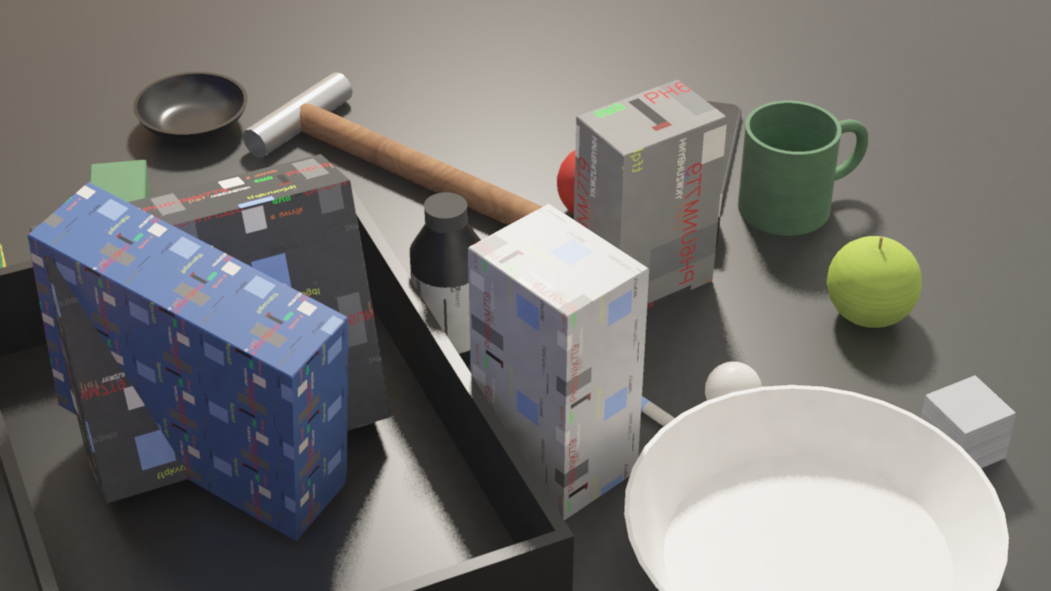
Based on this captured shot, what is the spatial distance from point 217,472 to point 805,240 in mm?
520

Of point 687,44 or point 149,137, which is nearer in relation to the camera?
point 149,137

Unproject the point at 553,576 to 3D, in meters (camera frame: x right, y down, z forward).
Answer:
(0.017, 0.171, 1.081)

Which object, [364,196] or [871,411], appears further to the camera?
[364,196]

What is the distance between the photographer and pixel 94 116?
1546mm

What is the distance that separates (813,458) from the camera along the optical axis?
121.7 centimetres

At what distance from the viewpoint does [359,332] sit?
1.191 m

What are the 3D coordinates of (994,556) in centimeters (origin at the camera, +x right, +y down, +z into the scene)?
(29.1, 16.2, 110.2)

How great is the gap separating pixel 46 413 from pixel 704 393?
0.467 m

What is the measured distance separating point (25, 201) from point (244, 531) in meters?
0.430

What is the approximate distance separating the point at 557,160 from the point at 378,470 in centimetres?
39.1

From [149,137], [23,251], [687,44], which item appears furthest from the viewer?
[687,44]

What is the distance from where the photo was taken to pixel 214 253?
1.090 metres

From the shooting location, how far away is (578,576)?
1140 mm

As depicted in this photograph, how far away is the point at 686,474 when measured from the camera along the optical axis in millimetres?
1190

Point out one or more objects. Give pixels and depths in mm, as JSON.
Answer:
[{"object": "bowl", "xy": [190, 106], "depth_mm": 1552}, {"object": "box", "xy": [561, 350], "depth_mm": 1086}]

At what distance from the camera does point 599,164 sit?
127.1 cm

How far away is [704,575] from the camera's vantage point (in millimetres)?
1135
